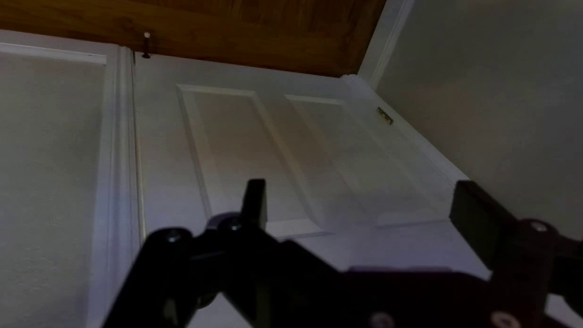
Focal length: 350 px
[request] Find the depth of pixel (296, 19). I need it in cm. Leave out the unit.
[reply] 130.7
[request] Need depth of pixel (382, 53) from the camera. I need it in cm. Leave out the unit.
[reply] 142.6
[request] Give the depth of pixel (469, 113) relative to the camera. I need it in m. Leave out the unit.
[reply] 1.060
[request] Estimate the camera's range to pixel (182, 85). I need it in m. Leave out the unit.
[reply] 1.061
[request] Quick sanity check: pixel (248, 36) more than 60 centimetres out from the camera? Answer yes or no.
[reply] yes
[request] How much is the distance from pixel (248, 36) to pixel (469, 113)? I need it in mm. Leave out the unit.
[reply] 802
